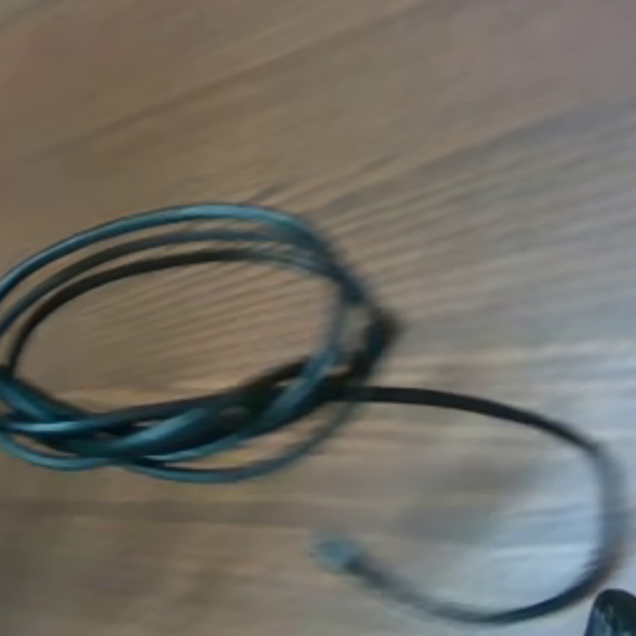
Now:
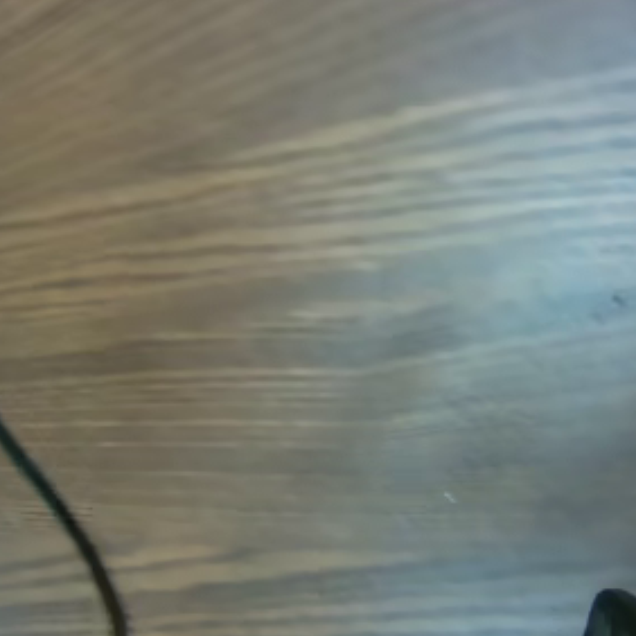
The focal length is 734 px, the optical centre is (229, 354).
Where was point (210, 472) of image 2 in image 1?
[343, 627]
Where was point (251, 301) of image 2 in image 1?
[399, 481]
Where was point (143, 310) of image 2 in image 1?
[300, 476]
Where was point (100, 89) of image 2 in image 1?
[289, 295]
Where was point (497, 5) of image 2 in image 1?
[627, 278]
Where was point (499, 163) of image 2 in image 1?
[625, 397]
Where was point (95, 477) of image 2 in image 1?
[233, 617]
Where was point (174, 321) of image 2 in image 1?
[327, 489]
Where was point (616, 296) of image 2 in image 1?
out of view
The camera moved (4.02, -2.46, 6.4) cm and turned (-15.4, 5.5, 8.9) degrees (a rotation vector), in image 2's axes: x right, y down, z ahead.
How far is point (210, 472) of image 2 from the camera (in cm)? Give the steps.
In image 1: (343, 627)
Lens distortion: small
Corrected for the turn = (343, 627) rotated by (15.4, -5.5, -8.9) degrees = (290, 403)
Disparity in x = 290 − 210 = 80 px
Pixels from centre = 290 − 229 = 61 px
Depth = (focal length × move right − pixels from centre × move ahead) ÷ disparity = (734 × 4.02 − 61 × 6.4) ÷ 80 = (2950.68 − 390.4) ÷ 80 = 2560.28 ÷ 80 = 32.0 cm
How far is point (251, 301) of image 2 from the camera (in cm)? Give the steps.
In image 1: (399, 481)
Lens distortion: small
Corrected for the turn = (399, 481) rotated by (15.4, -5.5, -8.9) degrees = (327, 261)
Disparity in x = 327 − 251 = 76 px
Pixels from centre = 327 − 229 = 98 px
Depth = (focal length × move right − pixels from centre × move ahead) ÷ disparity = (734 × 4.02 − 98 × 6.4) ÷ 76 = (2950.68 − 627.2) ÷ 76 = 2323.48 ÷ 76 = 30.6 cm
